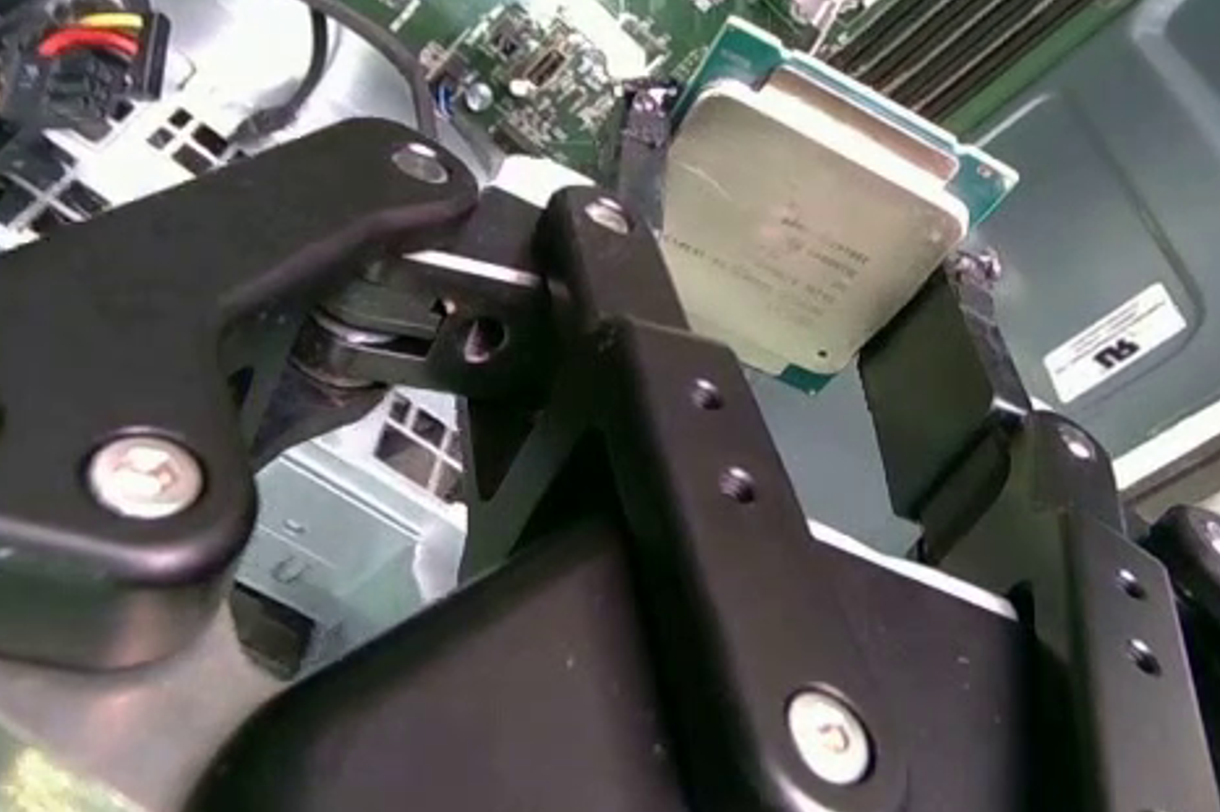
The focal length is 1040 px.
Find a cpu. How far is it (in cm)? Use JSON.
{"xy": [803, 254], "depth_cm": 15.0}
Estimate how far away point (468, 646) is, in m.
0.07
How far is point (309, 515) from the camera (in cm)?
29.5
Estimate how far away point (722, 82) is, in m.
0.14
